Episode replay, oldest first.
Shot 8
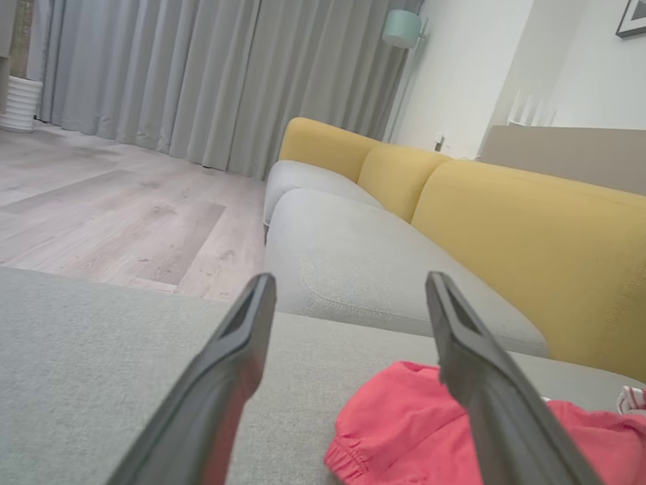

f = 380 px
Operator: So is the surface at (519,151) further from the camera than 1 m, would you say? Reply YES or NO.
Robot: YES
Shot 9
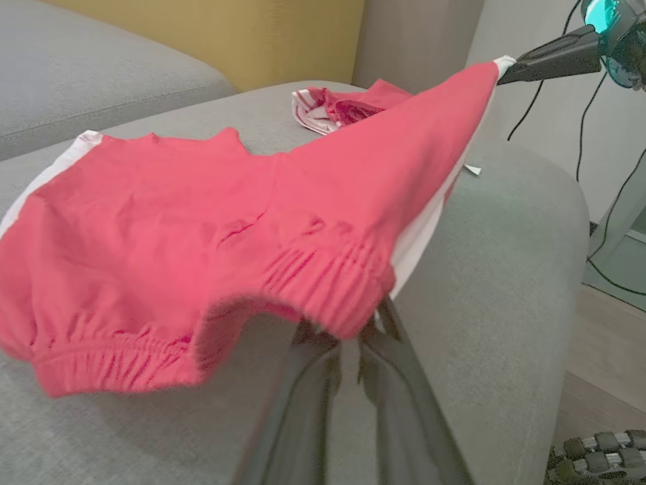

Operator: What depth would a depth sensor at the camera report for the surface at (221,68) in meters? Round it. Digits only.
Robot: 0.8
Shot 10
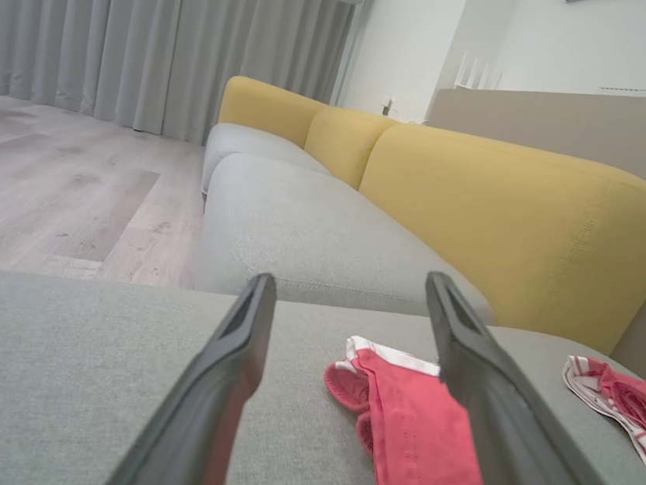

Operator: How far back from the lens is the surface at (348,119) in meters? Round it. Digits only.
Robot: 2.0
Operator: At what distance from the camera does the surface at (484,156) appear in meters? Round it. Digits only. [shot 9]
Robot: 0.5
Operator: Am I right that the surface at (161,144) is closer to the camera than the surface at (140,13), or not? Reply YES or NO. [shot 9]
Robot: YES
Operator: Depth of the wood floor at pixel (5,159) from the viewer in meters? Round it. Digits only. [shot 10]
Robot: 1.7
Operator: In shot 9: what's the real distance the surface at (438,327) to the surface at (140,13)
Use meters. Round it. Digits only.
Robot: 1.0
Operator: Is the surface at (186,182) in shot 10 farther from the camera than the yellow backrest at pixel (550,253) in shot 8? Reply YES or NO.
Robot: YES
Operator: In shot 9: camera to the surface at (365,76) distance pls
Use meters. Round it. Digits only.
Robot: 0.9
